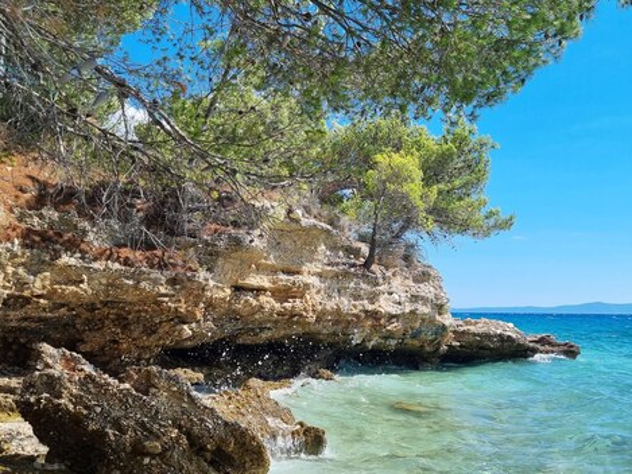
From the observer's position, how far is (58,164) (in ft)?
21.2

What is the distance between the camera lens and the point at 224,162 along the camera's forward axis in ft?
21.5

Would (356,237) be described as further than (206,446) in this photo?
Yes

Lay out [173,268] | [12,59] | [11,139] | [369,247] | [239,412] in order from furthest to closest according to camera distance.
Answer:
[369,247] > [173,268] > [239,412] > [11,139] > [12,59]

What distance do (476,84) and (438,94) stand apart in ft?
2.56

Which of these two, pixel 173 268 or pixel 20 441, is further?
pixel 173 268

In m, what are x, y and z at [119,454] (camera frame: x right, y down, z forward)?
(-1.60, 1.77, 4.41)

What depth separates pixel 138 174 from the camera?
7071 mm

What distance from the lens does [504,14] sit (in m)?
5.20

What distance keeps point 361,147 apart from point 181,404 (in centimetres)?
1516

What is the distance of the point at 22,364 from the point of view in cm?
866

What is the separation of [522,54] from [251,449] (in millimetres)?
4470

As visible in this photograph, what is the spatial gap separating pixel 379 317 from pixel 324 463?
9.24 meters

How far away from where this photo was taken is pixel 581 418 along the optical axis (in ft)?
36.6

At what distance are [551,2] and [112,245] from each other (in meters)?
7.13

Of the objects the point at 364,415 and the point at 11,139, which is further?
the point at 364,415

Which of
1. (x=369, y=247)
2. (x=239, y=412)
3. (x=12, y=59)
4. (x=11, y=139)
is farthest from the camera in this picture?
(x=369, y=247)

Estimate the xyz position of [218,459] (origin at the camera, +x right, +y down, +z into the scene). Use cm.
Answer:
(-89, 203, 497)

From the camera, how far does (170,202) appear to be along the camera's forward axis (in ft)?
30.3

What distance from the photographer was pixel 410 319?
1737 cm

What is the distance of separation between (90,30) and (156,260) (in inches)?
156

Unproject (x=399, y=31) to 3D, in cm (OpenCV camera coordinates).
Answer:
(82, -201, 536)

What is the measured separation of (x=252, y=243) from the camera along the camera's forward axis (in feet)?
36.1
